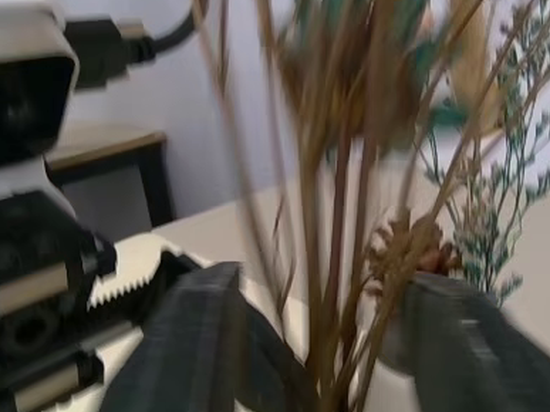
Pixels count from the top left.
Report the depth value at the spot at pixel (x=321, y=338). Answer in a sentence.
Looking through the camera, the spot at pixel (x=321, y=338) is about 0.118 meters away.
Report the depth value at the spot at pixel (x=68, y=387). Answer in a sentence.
Looking through the camera, the spot at pixel (x=68, y=387) is about 0.149 meters away.
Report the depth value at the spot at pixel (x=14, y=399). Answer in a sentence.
Looking through the camera, the spot at pixel (x=14, y=399) is about 0.138 meters away.
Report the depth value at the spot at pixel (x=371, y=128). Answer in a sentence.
Looking through the camera, the spot at pixel (x=371, y=128) is about 0.108 meters away.
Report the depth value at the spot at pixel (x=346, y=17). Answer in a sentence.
Looking through the camera, the spot at pixel (x=346, y=17) is about 0.107 meters away.
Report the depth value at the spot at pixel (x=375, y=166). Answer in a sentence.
Looking through the camera, the spot at pixel (x=375, y=166) is about 0.110 meters away.
